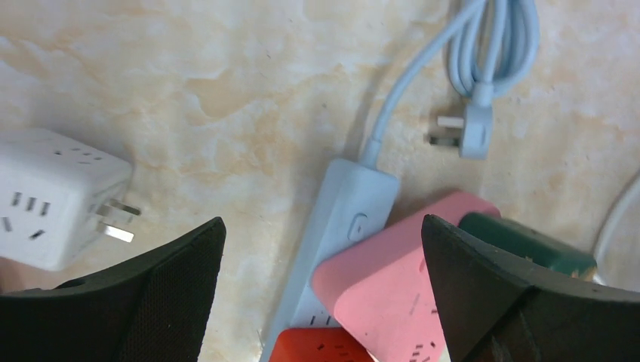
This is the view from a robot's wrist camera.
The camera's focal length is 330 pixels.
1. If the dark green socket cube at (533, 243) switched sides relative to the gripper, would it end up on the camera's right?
no
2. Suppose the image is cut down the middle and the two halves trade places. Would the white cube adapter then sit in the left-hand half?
no
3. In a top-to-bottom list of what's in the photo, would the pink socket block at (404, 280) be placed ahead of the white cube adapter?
no
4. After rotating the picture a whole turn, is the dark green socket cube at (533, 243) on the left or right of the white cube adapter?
right
